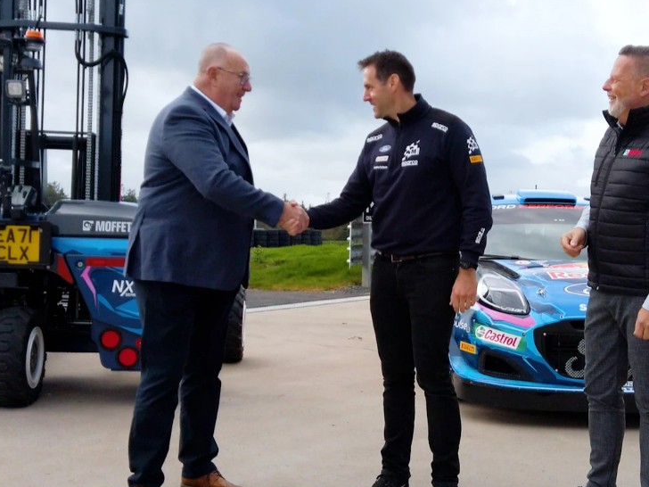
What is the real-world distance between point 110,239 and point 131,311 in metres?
0.51

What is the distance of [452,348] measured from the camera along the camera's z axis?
237 inches

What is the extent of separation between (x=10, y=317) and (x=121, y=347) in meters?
0.68

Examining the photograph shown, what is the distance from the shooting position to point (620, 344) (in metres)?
3.93

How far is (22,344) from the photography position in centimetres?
597

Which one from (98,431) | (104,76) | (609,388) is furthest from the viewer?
(104,76)

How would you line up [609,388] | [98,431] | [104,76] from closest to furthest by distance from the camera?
1. [609,388]
2. [98,431]
3. [104,76]

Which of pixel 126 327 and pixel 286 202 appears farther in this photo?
pixel 126 327

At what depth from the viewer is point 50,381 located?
285 inches

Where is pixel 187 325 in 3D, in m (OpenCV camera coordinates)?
(-0.57, 0.34, 4.13)

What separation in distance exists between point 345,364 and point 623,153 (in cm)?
470

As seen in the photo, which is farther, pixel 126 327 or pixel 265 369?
pixel 265 369

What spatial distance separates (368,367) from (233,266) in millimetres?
4045

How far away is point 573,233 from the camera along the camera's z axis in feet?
13.2

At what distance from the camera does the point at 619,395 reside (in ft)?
13.0

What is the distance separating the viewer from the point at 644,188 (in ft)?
12.3

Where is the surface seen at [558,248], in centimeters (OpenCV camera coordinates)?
(174, 4, 715)

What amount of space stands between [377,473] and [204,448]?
35.0 inches

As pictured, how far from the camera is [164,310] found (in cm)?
409

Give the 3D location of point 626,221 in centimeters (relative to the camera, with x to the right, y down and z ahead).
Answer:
(120, -9, 381)

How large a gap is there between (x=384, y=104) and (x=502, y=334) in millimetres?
2075

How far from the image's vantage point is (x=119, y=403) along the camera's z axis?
643cm

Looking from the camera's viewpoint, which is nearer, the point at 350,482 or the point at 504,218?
the point at 350,482
